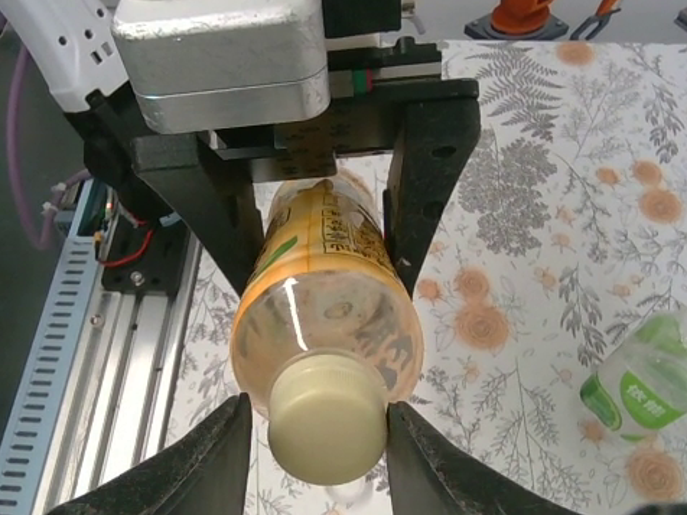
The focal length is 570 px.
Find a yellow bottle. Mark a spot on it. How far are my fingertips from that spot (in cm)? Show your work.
Where the fingertips would meet: pixel (316, 412), depth ~ 14.9 cm
Yellow bottle: pixel (325, 338), depth ~ 16.0 cm
Ahead = object depth - fingertip depth = 16.0 - 14.9 = 1.1 cm
Right of the fingertips ~ 0.2 cm
Down from the fingertips ~ -2.0 cm
Straight-line distance = sqrt(ahead**2 + right**2 + down**2) = sqrt(1.1**2 + 0.2**2 + (-2.0)**2) = 2.3 cm
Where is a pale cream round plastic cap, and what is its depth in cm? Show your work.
Pixel: (328, 400)
Edge pixels: (327, 354), (327, 485)
Apparent size = 485 - 354 = 131 px
Physical size ~ 3.4 cm
Depth = focal length * physical size / apparent size = 570 * 3.4 / 131 = 14.8 cm
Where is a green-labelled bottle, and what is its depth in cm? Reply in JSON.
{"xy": [677, 359], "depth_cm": 33.0}
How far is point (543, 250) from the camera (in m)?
0.517
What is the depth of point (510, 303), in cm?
49.4
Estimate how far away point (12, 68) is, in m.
0.654
